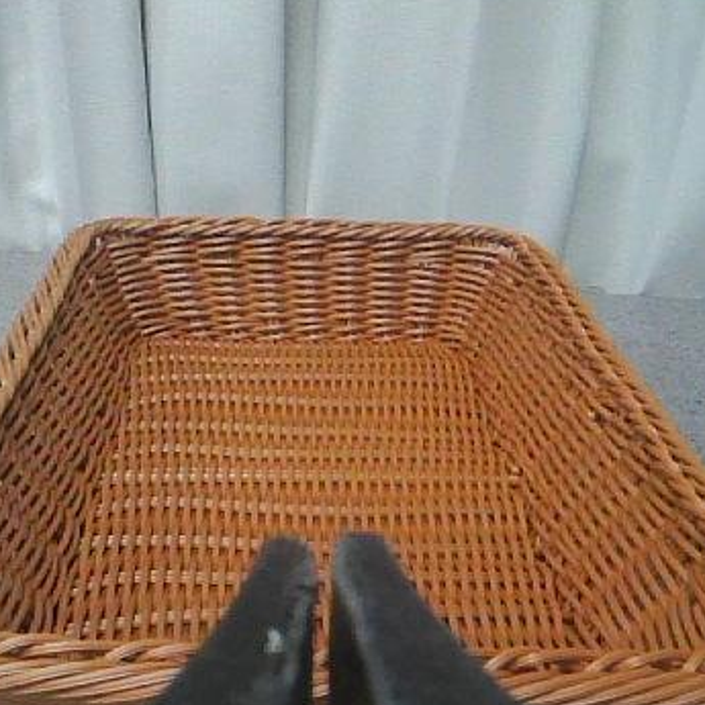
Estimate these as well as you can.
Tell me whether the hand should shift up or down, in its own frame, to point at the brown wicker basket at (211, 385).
It's down.
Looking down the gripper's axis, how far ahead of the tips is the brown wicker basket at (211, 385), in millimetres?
346 millimetres along the approach axis.
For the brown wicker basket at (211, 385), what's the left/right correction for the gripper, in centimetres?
4.6 centimetres to the left or so.
